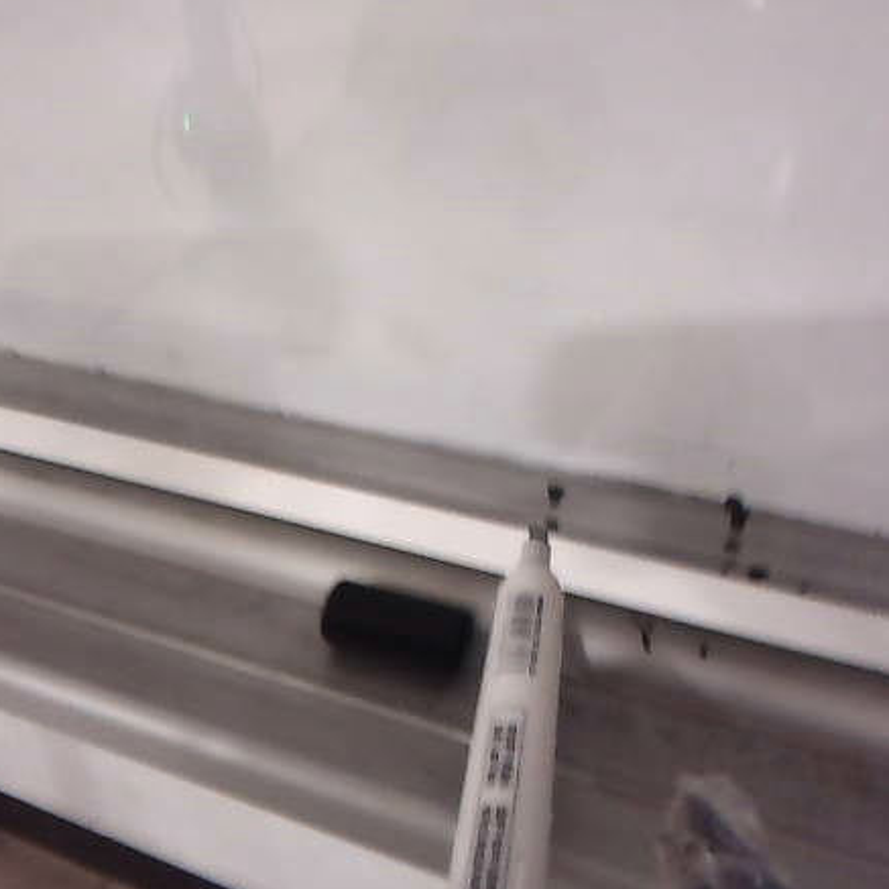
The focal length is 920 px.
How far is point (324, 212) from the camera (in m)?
0.185
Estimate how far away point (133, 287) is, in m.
0.220
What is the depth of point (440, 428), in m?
0.206
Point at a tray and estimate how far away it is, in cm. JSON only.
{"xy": [35, 542], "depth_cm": 24.8}
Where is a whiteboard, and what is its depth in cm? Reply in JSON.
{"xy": [440, 135], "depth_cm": 16.6}
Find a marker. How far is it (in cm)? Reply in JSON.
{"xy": [511, 747], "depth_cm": 15.9}
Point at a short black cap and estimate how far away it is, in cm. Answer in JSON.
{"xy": [397, 619], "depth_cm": 20.5}
